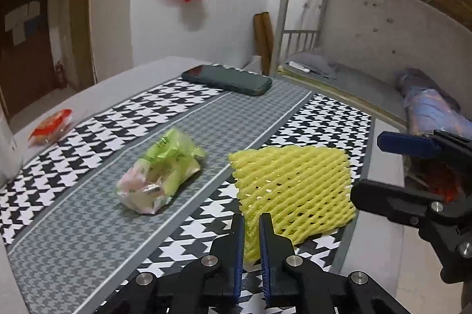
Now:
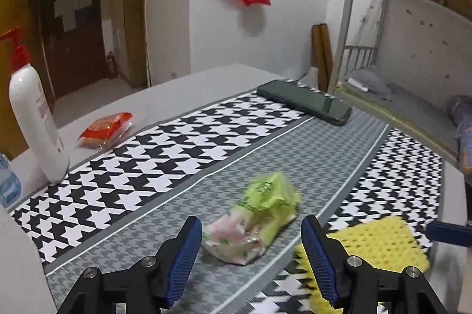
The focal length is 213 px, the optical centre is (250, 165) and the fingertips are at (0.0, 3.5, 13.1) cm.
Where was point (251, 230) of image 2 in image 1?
[155, 181]
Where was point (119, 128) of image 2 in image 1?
[61, 123]
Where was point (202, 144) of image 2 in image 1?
[128, 125]
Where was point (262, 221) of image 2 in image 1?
[165, 173]
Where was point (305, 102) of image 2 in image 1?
[225, 80]
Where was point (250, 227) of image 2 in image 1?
[154, 178]
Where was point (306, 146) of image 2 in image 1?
[220, 115]
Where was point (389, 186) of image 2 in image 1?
[304, 140]
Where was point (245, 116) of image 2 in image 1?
[168, 99]
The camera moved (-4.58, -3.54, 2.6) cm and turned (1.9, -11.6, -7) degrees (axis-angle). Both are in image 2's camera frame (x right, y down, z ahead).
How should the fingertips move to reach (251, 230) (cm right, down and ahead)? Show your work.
Match in image 1: (155, 181)
Lens distortion: small
With the camera's turn undone = (155, 181) rotated by (-1.9, 11.6, 7) degrees = (201, 178)
Disparity in y = 178 − 230 = -52 px
Pixels from centre = 178 − 165 = 13 px
Depth = (focal length × move down − pixels from centre × move ahead) / disparity = (213 × (-3.54) − 13 × 2.6) / (-52) = (-754.02 − 33.8) / (-52) = -787.82 / (-52) = 15.2 cm
Right of the camera ≈ 0.0 cm
Down from the camera ≈ 4.9 cm
Offset = (right, down, depth) − fingertips = (0.0, 4.9, 15.2) − (0.0, 3.5, 13.1) = (0.0, 1.4, 2.1) cm
Would closing now pinch that exact spot? no
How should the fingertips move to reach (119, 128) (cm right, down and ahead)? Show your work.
Match in image 1: (61, 123)
Lens distortion: too large to triangulate
Depth ≈ 23.8 cm
Right of the camera ≈ -17.3 cm
Down from the camera ≈ -4.9 cm
Offset = (right, down, depth) − fingertips = (-17.3, -4.9, 23.8) − (0.0, 3.5, 13.1) = (-17.3, -8.4, 10.7) cm
Would closing now pinch that exact spot? no
